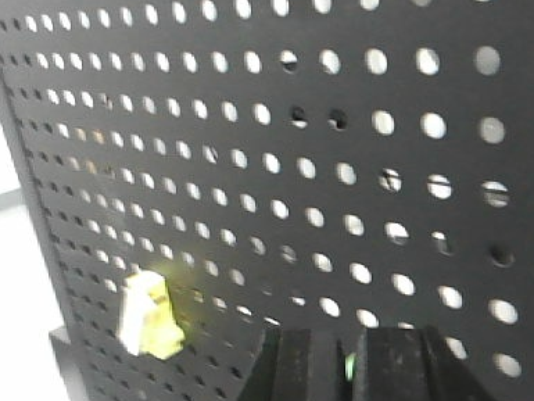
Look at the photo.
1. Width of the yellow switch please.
0.9 in
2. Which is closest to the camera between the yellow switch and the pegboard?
The pegboard
